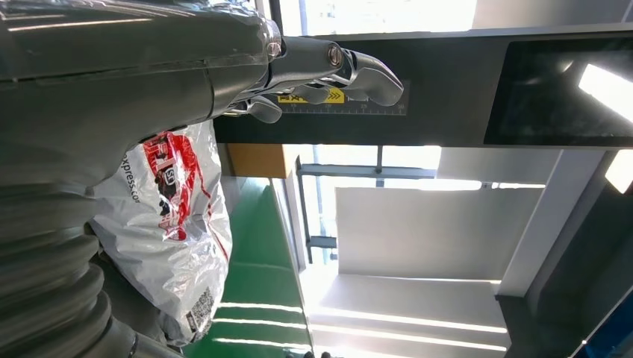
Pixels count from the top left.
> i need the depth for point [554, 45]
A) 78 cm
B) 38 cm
B
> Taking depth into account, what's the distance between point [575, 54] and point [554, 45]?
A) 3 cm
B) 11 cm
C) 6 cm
A
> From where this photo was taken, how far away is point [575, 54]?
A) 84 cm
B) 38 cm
B
